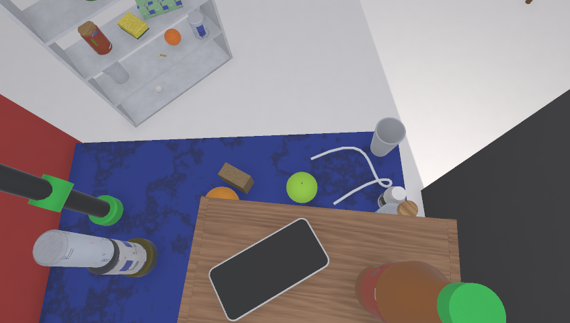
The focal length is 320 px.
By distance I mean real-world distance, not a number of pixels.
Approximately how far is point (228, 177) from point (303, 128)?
0.944 metres

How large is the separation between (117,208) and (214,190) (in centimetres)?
24.4

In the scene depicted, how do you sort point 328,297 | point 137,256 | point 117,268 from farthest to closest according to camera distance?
point 137,256 → point 117,268 → point 328,297

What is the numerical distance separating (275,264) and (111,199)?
0.541 m

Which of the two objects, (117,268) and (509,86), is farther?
(509,86)

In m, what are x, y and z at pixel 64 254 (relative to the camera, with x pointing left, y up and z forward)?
(0.328, -0.138, 0.474)

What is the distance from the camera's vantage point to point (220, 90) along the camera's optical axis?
5.685 feet

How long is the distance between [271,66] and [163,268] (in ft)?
4.270

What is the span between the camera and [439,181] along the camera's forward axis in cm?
129.6

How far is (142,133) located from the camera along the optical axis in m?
1.670

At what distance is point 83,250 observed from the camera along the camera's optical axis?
51.2cm

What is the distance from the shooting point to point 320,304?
0.391 m

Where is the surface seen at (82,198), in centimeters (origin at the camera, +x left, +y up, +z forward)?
(41.8, -7.7, 65.9)

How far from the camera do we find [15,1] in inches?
79.45

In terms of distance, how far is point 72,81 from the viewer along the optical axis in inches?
70.75

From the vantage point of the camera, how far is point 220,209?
43.6cm

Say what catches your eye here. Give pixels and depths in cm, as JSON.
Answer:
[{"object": "phone", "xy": [267, 268], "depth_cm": 40.0}, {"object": "can", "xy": [72, 249], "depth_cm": 48.8}, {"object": "bottle", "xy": [392, 196], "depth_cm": 67.5}]

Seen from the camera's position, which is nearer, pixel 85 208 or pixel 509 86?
pixel 85 208
